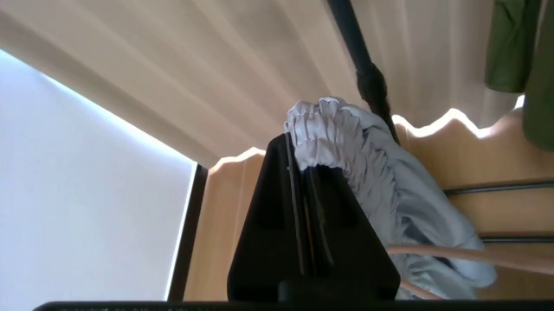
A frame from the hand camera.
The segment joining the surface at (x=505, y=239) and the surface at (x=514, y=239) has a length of 23 mm.
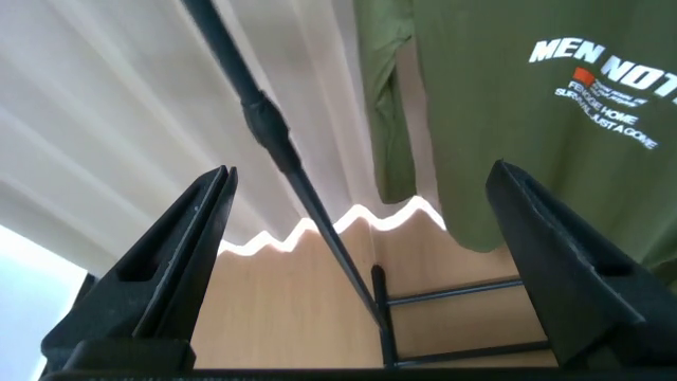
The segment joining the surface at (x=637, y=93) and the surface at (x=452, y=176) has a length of 224 mm.
